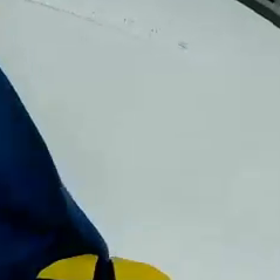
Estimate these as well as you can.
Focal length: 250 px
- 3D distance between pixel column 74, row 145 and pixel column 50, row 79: 7.6 centimetres
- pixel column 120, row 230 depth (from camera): 15.5 centimetres
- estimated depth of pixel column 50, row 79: 21.1 centimetres
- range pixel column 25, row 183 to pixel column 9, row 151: 2.6 centimetres
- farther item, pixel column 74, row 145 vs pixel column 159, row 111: Pixel column 159, row 111
